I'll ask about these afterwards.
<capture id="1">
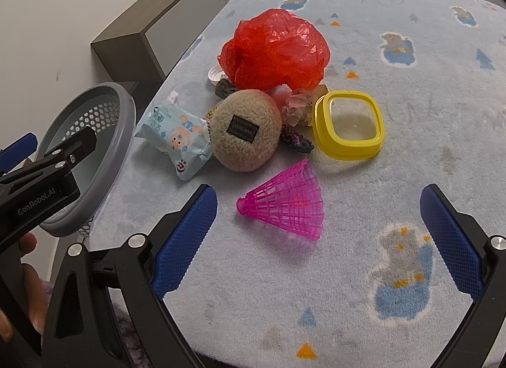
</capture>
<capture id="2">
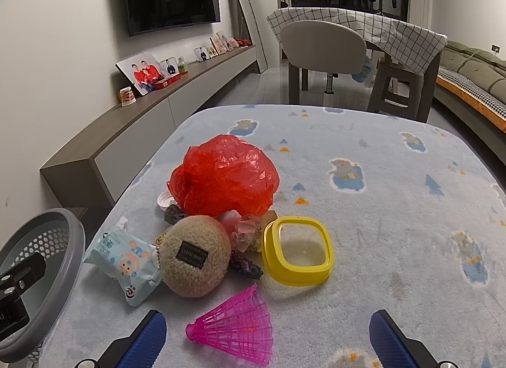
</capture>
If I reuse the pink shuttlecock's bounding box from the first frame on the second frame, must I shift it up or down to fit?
down
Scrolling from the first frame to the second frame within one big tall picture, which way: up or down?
up
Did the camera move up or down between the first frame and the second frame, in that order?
up
